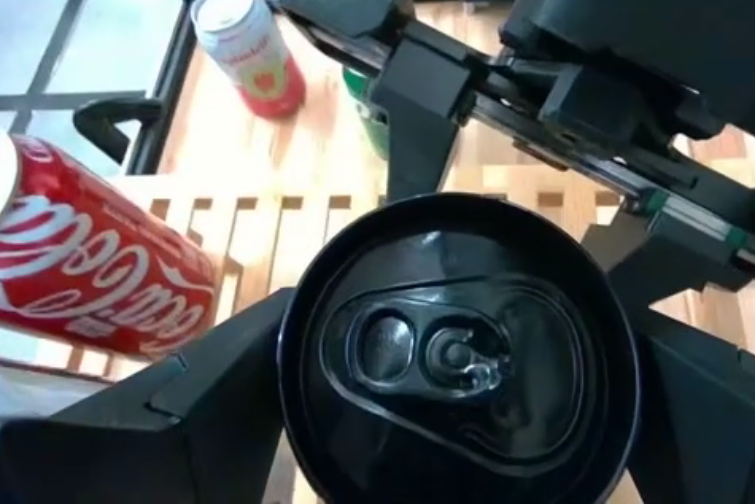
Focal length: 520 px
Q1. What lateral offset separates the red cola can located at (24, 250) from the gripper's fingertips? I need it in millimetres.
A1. 126 to the left

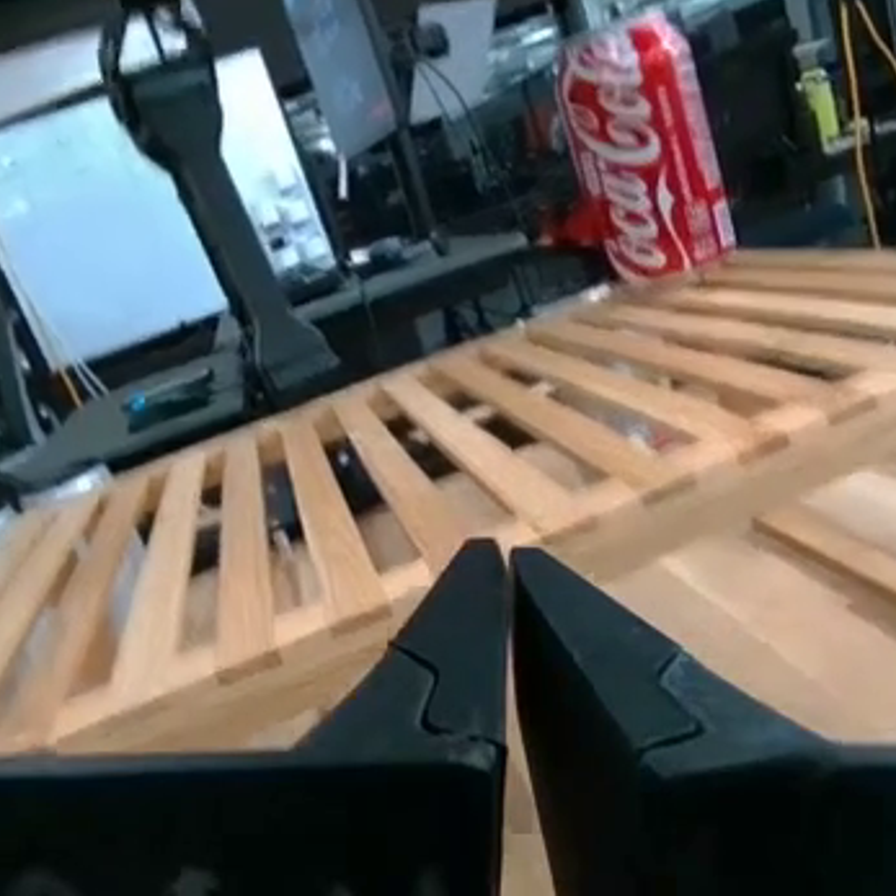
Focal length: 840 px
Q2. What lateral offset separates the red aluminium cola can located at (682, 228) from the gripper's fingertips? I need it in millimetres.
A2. 98 to the right

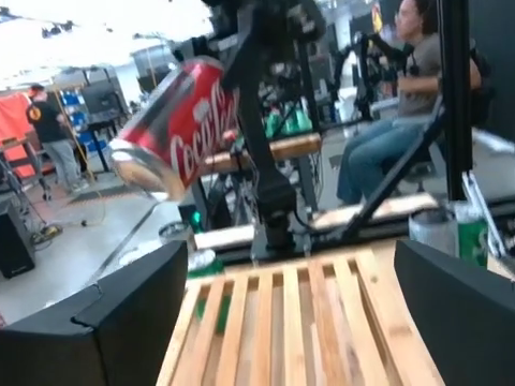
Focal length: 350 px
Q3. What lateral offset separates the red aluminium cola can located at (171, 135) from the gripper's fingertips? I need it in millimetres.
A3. 77 to the left

